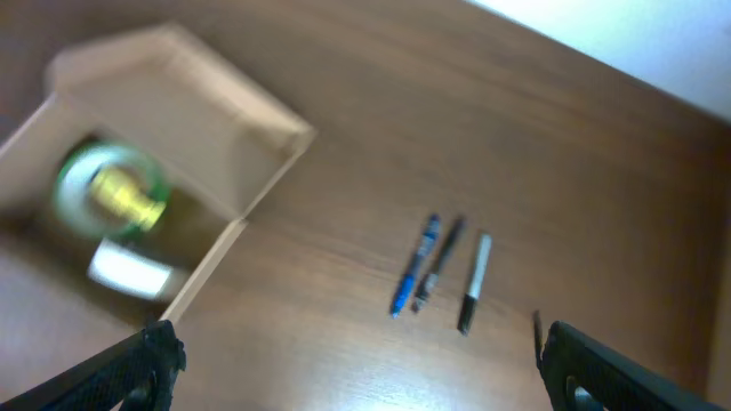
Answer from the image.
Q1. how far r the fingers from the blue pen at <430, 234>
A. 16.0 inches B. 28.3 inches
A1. A

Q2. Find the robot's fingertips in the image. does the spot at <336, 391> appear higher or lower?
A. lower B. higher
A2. A

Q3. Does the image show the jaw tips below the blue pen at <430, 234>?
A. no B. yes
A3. B

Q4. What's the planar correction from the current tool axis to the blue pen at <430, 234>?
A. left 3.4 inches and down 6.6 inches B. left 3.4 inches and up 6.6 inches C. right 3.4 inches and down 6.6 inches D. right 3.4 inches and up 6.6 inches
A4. C

